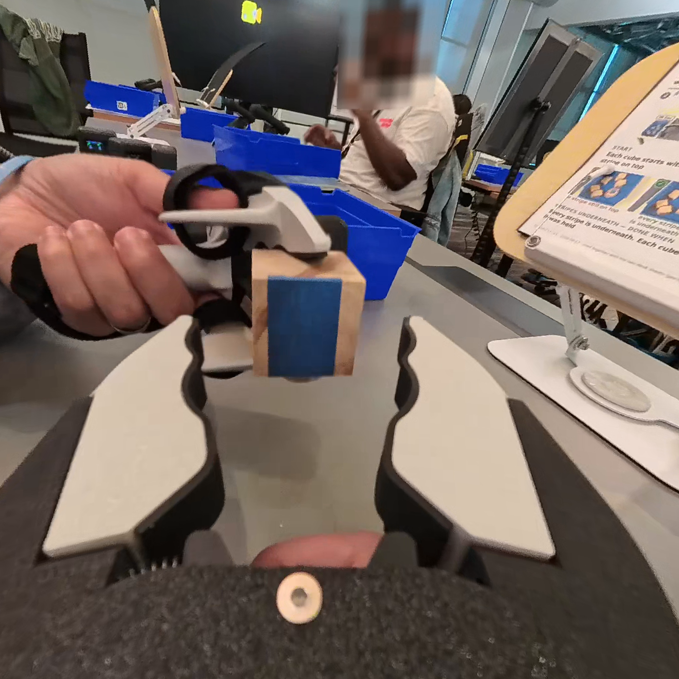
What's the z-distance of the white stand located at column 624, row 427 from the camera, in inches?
14.7

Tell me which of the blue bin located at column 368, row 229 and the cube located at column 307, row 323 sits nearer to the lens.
cube

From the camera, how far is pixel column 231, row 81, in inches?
134.2

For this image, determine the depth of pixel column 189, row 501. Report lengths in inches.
2.5

